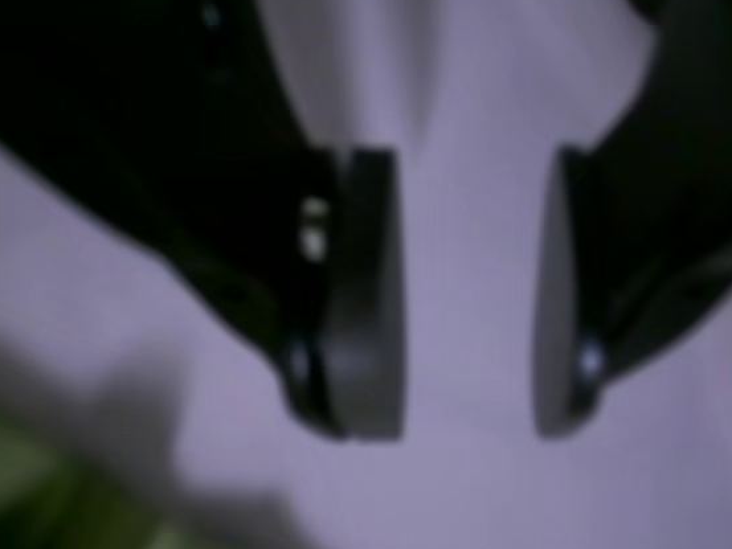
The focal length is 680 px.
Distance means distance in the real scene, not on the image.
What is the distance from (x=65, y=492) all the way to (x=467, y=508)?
0.103 metres

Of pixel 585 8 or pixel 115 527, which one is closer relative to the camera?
pixel 115 527

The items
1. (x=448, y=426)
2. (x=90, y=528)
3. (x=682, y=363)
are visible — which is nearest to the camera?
(x=90, y=528)

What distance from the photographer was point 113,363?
129mm

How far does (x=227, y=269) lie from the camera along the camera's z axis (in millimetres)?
74

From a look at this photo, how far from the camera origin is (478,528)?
0.593ft

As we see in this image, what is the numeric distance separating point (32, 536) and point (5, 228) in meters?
0.050

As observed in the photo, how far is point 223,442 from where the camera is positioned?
13.8 centimetres

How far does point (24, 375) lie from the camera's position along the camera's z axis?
120 mm

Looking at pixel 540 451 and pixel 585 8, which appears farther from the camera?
pixel 585 8

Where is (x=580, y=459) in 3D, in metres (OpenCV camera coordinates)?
(0.075, 0.066, 0.229)

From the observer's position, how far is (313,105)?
0.188 m

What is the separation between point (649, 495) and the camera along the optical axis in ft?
0.847

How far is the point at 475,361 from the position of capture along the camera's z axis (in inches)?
8.05

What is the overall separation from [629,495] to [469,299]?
0.109m

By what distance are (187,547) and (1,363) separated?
0.043 m

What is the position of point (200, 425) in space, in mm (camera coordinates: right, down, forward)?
(-32, 30, 136)

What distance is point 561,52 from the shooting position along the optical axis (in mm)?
328

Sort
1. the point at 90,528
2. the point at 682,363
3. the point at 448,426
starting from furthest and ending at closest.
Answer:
1. the point at 682,363
2. the point at 448,426
3. the point at 90,528

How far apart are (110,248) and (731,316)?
1.276 ft

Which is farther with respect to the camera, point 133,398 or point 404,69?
point 404,69

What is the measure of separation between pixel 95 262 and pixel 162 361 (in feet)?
0.069

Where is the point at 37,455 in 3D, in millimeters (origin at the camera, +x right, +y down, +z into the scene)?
(-51, 29, 116)
